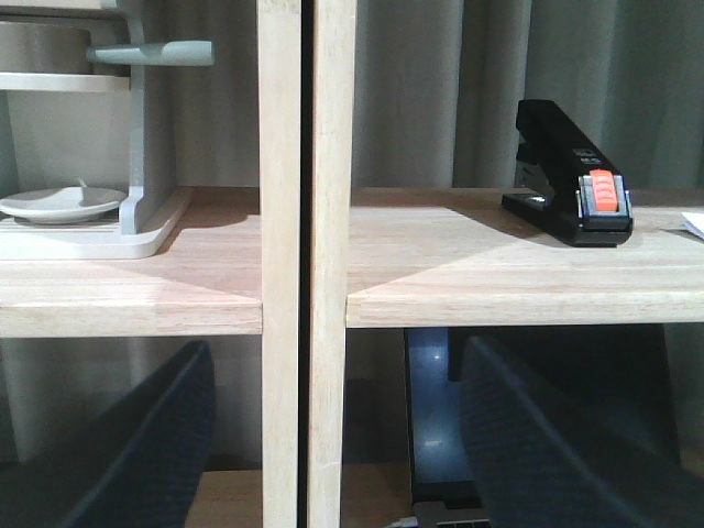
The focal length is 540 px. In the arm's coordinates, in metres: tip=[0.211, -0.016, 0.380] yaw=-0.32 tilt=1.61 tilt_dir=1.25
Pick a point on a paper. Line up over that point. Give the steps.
Paper: at (693, 219)
Spot straight below the gripper: below the picture
Offset right in the picture ≈ 0.285 m
Offset up in the picture ≈ 0.298 m
Picture right, in the arm's axes = (cos(yaw), sin(yaw)) = (cos(-0.32), sin(-0.32)) = (0.949, -0.315)
Picture up, in the arm's axes = (-sin(yaw), cos(yaw)) = (0.315, 0.949)
Move = offset right × picture right + offset up × picture up = 0.285 × (0.949, -0.315) + 0.298 × (0.315, 0.949) = (0.364, 0.193) m
New position = tip + move = (0.211, -0.016) + (0.364, 0.193) = (0.575, 0.177) m
Distance to move = √(0.364² + 0.193²) = 0.412 m
Already lined up (within 0.02 m)? 0.412 ≥ 0.02, so no
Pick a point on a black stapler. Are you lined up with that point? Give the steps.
Black stapler: at (583, 209)
Spot straight below the gripper: below the picture
Offset right in the picture ≈ 0.170 m
Offset up in the picture ≈ 0.242 m
Picture right, in the arm's axes = (cos(yaw), sin(yaw)) = (cos(-0.32), sin(-0.32)) = (0.949, -0.315)
Picture up, in the arm's axes = (-sin(yaw), cos(yaw)) = (0.315, 0.949)
Move = offset right × picture right + offset up × picture up = 0.170 × (0.949, -0.315) + 0.242 × (0.315, 0.949) = (0.238, 0.176) m
New position = tip + move = (0.211, -0.016) + (0.238, 0.176) = (0.449, 0.160) m
Distance to move = √(0.238² + 0.176²) = 0.296 m
Lined up (within 0.02 m)? 0.296 ≥ 0.02, so no
